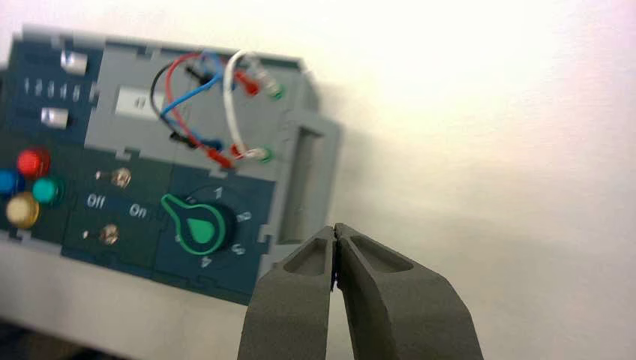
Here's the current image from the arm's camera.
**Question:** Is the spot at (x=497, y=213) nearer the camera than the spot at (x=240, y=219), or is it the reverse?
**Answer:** spot at (x=240, y=219)

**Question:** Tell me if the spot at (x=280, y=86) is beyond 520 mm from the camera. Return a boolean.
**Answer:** false

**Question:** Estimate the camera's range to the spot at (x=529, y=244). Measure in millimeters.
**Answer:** 323

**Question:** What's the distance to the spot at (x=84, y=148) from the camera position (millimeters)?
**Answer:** 315

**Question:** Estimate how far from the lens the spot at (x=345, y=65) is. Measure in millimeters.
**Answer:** 368

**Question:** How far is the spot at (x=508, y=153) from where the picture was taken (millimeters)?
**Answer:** 333

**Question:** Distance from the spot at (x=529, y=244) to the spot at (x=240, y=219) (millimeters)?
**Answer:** 289

